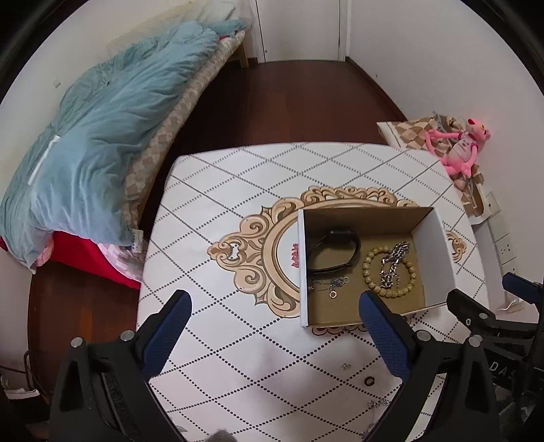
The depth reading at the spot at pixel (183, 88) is 0.541 m.
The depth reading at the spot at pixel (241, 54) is 1.500 m.
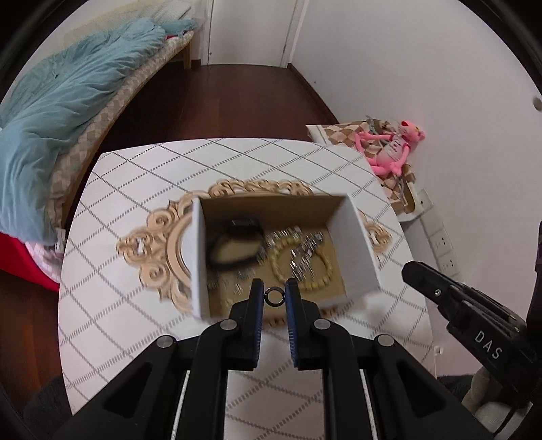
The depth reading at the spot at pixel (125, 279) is 0.208 m.
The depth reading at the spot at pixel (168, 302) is 0.210 m.
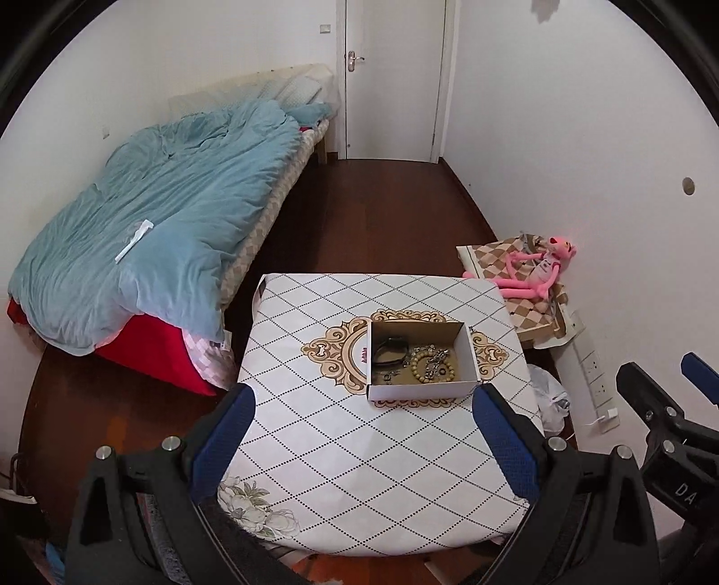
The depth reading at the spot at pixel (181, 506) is 0.043 m.
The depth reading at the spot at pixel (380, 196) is 1.824 m.
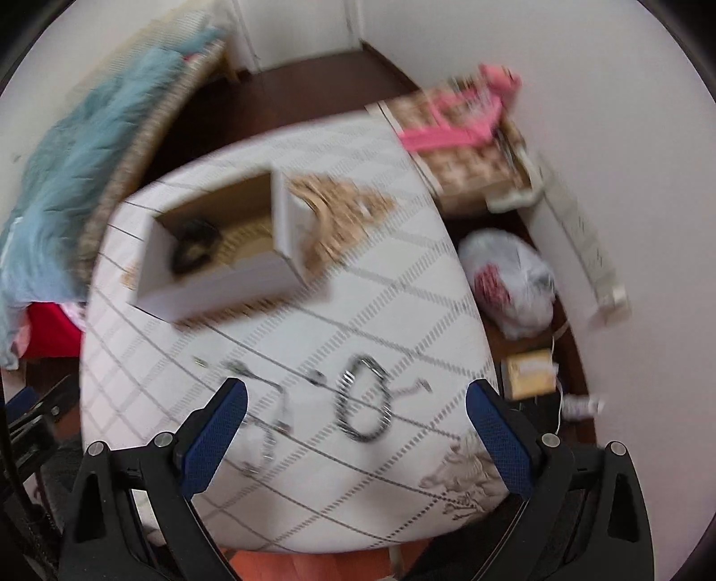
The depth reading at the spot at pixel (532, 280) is 0.533 m.
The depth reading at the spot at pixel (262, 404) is 0.238 m.
